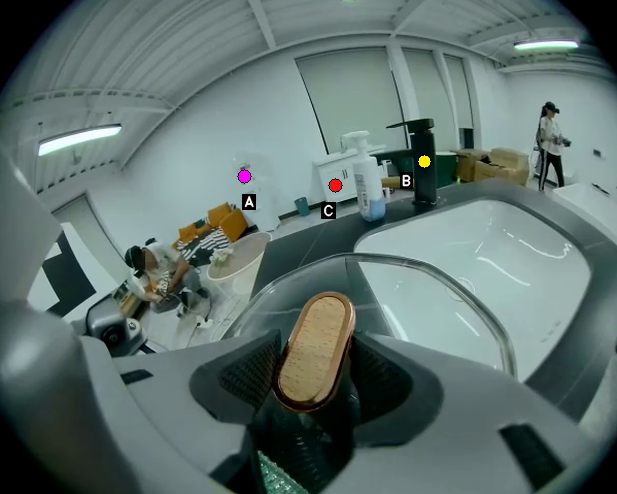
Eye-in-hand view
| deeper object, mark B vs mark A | Mark A. |
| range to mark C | 7.0ft. |
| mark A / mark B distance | 8.1ft. |
